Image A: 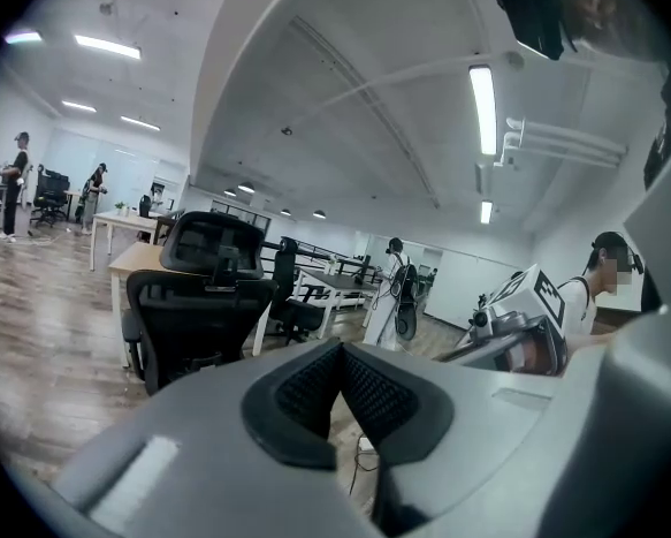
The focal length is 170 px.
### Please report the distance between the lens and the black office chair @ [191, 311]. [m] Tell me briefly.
About 0.46m from the camera.

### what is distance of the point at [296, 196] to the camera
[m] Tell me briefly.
6.52m or so.

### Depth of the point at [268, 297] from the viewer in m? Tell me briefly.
That's 0.69m.

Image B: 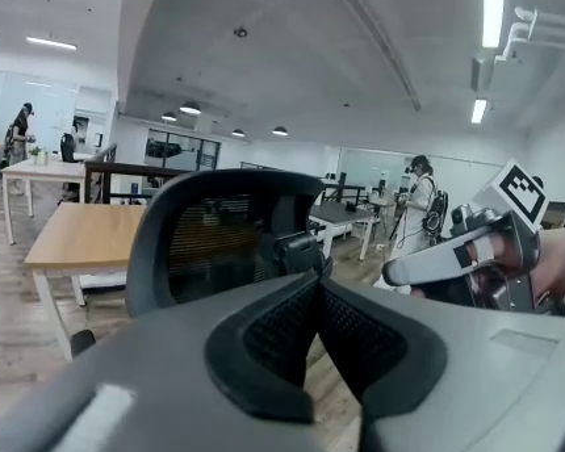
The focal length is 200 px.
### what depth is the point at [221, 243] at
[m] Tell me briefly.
Its depth is about 0.25m.

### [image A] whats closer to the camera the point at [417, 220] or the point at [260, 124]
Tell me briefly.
The point at [260, 124] is closer.

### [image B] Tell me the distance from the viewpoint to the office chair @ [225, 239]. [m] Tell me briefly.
It's 0.25m away.

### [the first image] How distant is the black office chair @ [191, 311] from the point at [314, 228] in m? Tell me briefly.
I'd say 6.20m.

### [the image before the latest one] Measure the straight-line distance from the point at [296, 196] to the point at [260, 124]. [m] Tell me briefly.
About 3.59m, straight-line.

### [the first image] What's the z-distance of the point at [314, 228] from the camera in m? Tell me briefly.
It's roughly 6.43m from the lens.

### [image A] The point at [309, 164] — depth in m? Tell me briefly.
Estimated at 4.44m.

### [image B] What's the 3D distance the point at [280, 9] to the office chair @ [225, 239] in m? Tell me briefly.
That's roughly 3.36m.

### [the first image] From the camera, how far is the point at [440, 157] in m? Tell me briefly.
Around 2.63m.

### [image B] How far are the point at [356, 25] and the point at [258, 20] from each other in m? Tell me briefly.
It's about 1.55m.

